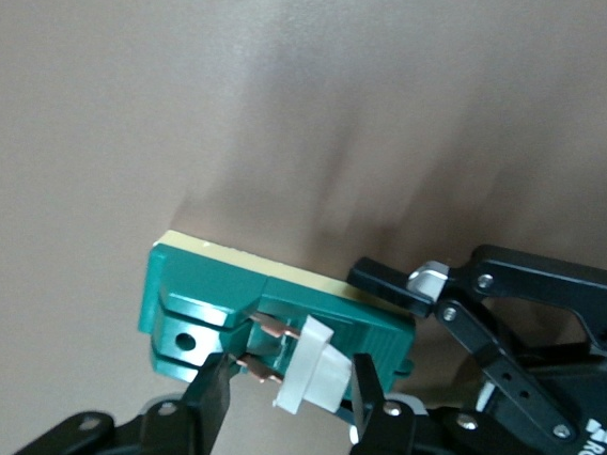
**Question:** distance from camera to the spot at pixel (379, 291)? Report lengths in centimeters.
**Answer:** Somewhere near 17.0 cm.

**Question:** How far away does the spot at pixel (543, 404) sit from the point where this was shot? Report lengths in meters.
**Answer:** The depth is 0.149 m.

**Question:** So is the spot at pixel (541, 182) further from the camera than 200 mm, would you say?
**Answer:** no

